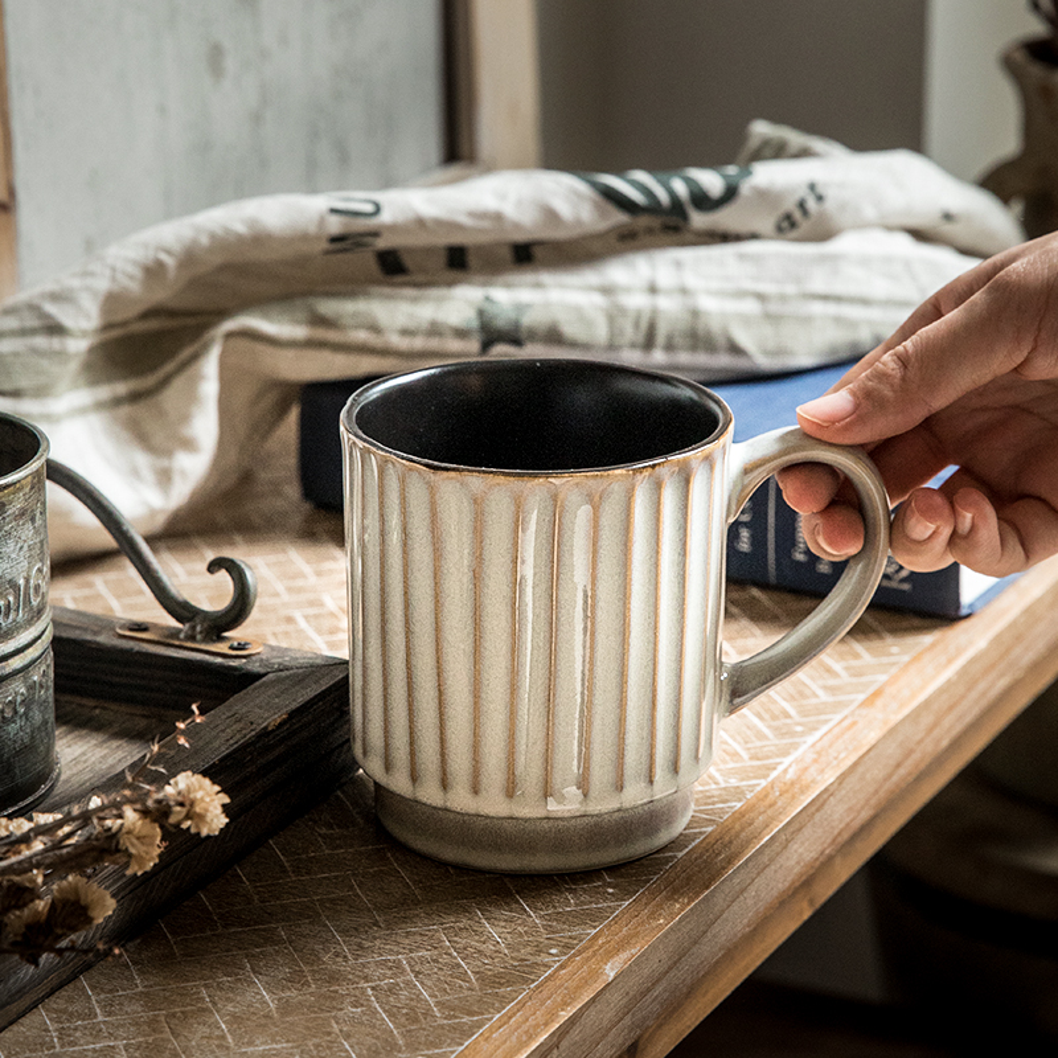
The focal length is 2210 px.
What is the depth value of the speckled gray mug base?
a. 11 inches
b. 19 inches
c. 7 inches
b. 19 inches
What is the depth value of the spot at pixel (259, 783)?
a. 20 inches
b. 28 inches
a. 20 inches
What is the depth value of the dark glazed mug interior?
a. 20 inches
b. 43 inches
a. 20 inches
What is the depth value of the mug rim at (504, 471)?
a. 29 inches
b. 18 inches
b. 18 inches
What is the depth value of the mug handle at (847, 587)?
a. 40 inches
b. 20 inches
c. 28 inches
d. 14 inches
b. 20 inches
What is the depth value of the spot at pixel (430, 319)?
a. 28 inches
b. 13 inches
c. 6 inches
a. 28 inches
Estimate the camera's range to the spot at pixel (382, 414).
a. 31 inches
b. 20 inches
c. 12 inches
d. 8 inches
b. 20 inches
